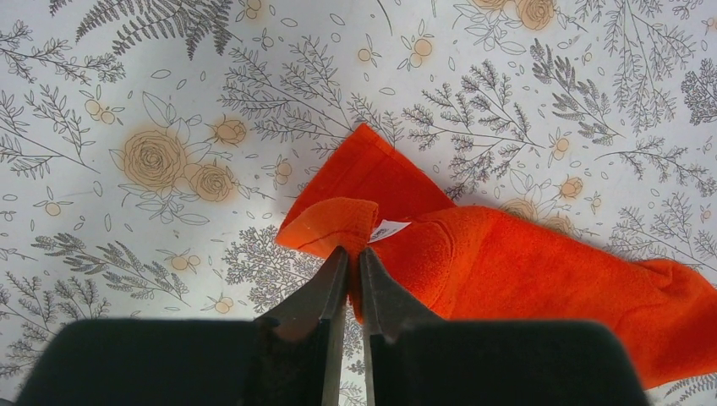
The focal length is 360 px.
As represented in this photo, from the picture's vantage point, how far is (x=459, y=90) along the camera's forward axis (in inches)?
10.52

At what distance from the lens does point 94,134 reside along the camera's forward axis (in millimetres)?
239

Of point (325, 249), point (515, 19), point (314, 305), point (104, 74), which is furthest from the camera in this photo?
point (515, 19)

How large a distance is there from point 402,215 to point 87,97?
0.748 feet

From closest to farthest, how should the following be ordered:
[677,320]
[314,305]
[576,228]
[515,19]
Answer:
1. [314,305]
2. [515,19]
3. [576,228]
4. [677,320]

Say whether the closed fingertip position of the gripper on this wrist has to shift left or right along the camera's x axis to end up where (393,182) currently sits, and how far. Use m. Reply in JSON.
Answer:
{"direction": "right", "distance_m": 0.028}

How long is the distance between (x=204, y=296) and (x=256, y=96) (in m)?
0.16

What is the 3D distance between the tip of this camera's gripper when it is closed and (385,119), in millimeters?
144

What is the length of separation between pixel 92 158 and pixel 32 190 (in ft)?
0.15

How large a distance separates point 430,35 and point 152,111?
197mm

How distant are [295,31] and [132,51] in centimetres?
10.4

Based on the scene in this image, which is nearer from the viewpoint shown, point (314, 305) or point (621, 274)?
point (314, 305)

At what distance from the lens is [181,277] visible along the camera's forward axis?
0.895ft

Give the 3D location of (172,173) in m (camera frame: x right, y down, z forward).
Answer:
(-0.131, -0.023, 0.253)

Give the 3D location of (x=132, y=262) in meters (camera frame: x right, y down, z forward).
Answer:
(-0.167, 0.041, 0.265)

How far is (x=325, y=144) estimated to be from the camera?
263mm

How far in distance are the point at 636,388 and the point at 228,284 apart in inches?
11.13

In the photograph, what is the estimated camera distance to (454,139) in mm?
276

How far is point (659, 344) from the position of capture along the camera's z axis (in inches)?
13.85

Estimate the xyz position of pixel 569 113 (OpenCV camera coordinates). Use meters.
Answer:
(0.165, -0.073, 0.285)

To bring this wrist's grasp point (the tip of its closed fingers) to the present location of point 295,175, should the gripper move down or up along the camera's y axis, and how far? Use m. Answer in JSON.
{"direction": "up", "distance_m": 0.042}

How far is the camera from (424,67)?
25.9 cm

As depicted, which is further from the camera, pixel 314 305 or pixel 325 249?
pixel 325 249

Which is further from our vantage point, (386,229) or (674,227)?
(674,227)

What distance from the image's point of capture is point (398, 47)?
0.25m

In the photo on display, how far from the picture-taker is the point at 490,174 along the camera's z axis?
288 mm

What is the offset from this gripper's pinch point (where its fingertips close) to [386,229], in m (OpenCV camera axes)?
(0.023, -0.002, 0.125)
